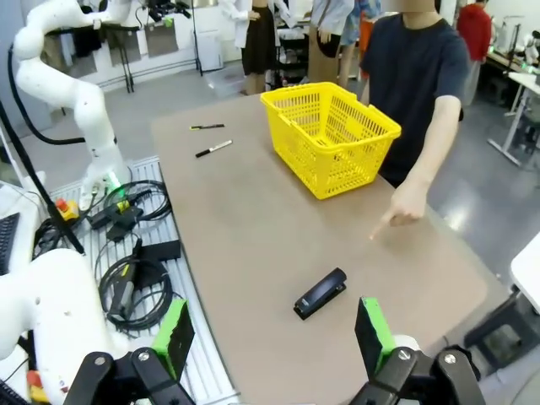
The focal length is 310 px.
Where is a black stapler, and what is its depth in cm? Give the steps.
Location: (331, 286)
Edges: (298, 313), (345, 274)
Size in the image = sqrt((345 - 298)**2 + (313 - 274)**2) = 61 px
Physical size ~ 11.8 cm
Distance from the camera = focal length * physical size / size in the image = 310 * 11.8 / 61 = 60.0 cm
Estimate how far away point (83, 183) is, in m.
1.027
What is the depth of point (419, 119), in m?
0.829
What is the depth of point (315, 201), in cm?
80.2
